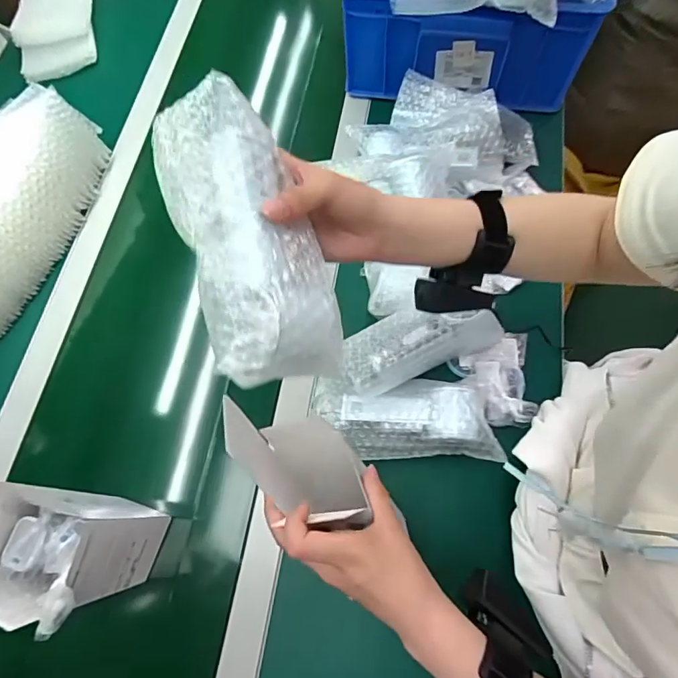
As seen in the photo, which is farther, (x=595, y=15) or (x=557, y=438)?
(x=595, y=15)

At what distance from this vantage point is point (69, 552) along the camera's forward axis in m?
0.380

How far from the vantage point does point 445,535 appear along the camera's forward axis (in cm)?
54.0

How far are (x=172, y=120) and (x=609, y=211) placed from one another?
1.102 ft

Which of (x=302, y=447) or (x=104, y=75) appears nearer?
(x=302, y=447)

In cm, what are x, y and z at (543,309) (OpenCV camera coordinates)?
(24.6, -3.5, 56.1)

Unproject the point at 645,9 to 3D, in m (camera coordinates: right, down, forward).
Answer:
(0.747, -0.804, 1.132)

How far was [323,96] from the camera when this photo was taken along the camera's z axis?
1.784 meters

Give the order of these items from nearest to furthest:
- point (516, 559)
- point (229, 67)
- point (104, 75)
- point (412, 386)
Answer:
point (516, 559)
point (412, 386)
point (104, 75)
point (229, 67)

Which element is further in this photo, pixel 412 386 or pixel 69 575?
pixel 412 386

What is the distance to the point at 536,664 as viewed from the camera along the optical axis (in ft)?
1.111

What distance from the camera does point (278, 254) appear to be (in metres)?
0.282

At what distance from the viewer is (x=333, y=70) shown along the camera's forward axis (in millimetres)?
1689

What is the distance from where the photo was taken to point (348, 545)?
0.322m

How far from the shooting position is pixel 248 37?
4.959ft

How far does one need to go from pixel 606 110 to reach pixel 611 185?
240mm

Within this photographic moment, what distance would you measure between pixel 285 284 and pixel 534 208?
0.758 ft

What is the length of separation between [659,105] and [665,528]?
1.493 metres

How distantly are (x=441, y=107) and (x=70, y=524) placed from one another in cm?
66.8

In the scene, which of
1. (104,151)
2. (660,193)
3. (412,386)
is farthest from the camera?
(104,151)

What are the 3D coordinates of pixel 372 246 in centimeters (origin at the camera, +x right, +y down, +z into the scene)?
(2.5, -6.9, 34.8)

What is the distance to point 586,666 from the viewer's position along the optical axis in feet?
1.273

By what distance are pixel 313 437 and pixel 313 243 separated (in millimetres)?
177
